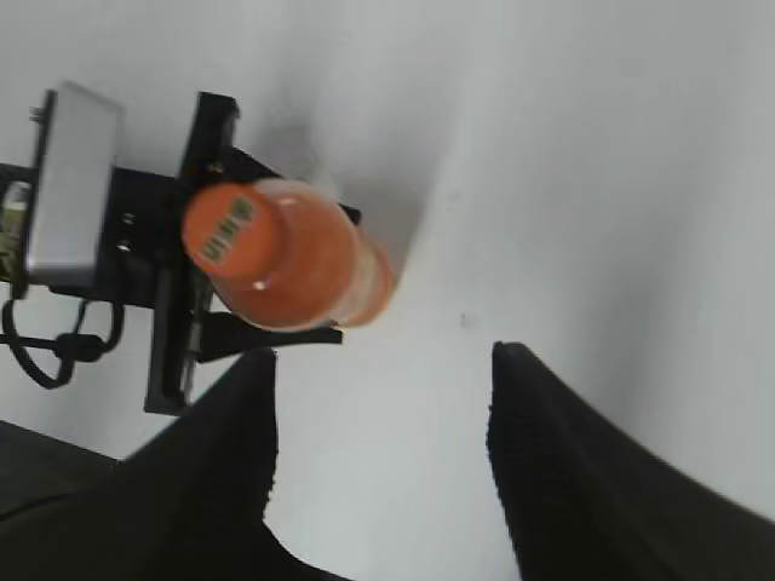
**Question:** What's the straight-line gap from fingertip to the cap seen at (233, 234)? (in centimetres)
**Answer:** 8.4

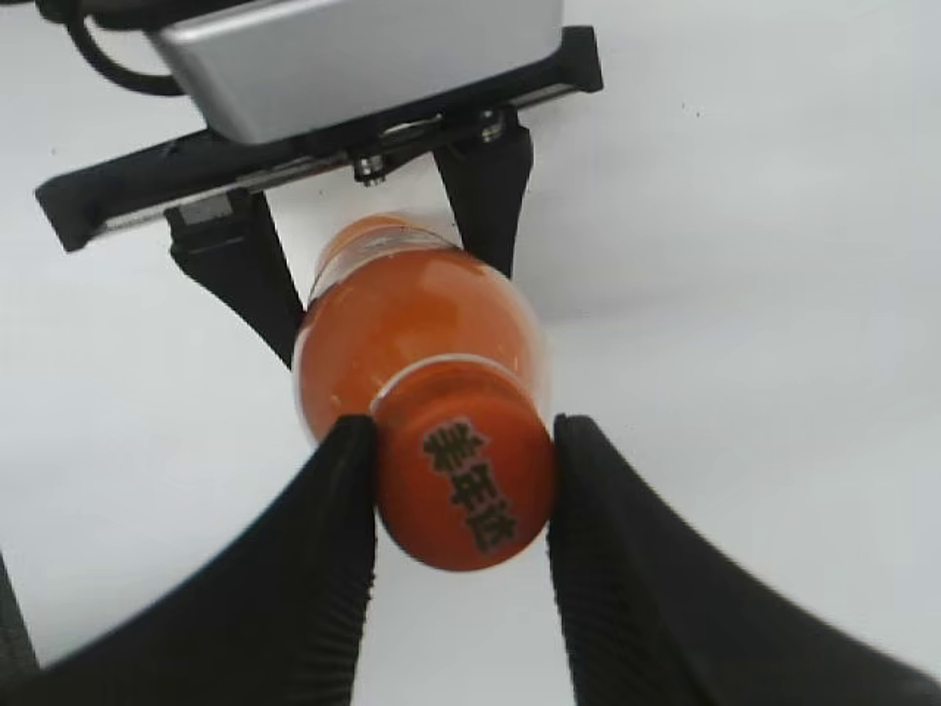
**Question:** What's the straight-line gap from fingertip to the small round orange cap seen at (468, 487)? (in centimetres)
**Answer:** 1.3

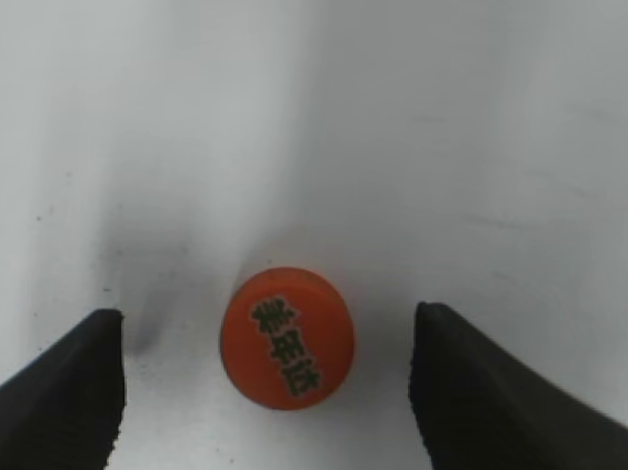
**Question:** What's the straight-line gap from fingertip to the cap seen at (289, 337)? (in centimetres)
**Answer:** 1.3

